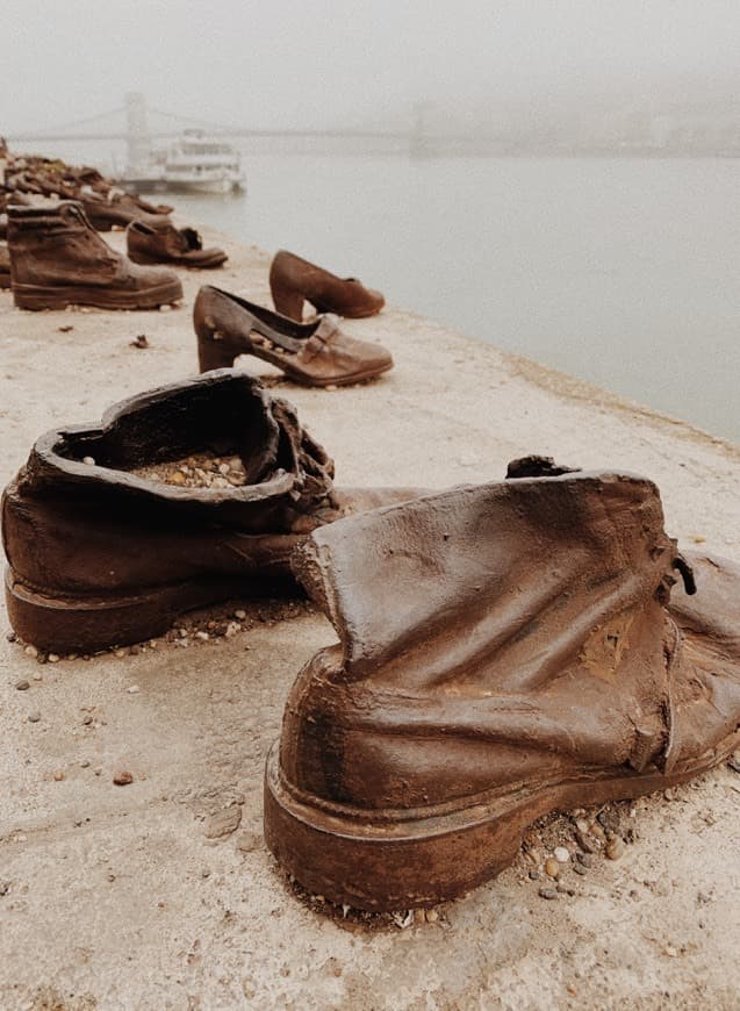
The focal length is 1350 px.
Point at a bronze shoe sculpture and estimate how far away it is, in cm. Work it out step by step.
Pixel: (281, 343)
Endpoints: (193, 317), (388, 368)
Size in pixels = √((388 - 193)² + (368 - 317)²) = 202 px
Actual size ≈ 23.9 cm
Depth = focal length · actual size / size in pixels = 1350 · 23.9 / 202 = 159.7 cm
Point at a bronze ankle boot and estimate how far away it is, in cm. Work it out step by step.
Pixel: (78, 264)
Endpoints: (8, 238), (173, 301)
Size in pixels = √((173 - 8)² + (301 - 238)²) = 177 px
Actual size ≈ 25.0 cm
Depth = focal length · actual size / size in pixels = 1350 · 25.0 / 177 = 190.7 cm
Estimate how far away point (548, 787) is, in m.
0.985
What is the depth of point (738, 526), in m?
1.296
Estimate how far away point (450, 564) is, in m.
0.978
